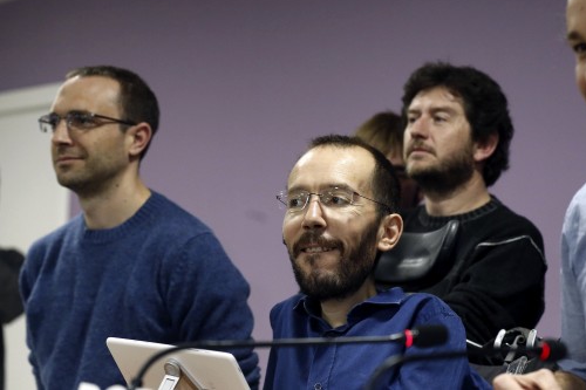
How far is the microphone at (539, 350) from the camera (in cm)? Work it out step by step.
Edges: (467, 350), (567, 350)
Real span across the line of sight ≈ 11.2 cm
Span in pixels = 567 - 467 = 100 px
Focal length ≈ 3180 px
Distance from the camera = focal length · real span / span in pixels = 3180 · 11.2 / 100 = 356.2 cm
